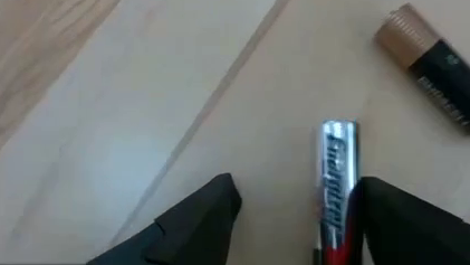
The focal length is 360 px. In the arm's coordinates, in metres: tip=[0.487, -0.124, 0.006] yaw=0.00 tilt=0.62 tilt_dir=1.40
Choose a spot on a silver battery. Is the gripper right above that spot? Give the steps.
Silver battery: at (335, 204)
Spot straight below the gripper: (292, 197)
Gap right in the image ≈ 0.009 m
Gap up in the image ≈ -0.003 m
Image right, in the arm's axes = (cos(yaw), sin(yaw)) = (cos(0.00), sin(0.00)) = (1.000, 0.000)
Image up, in the arm's axes = (-sin(yaw), cos(yaw)) = (0.000, 1.000)
Move = gap right · image right + gap up · image up = 0.009 · (1.000, 0.000) + (-0.003) · (0.000, 1.000) = (0.009, -0.003) m
New position = tip + move = (0.487, -0.124) + (0.009, -0.003) = (0.496, -0.127) m
Distance to move = √(0.009² + (-0.003)²) = 0.009 m
Lined up (within 0.02 m)? 0.009 < 0.02, so yes
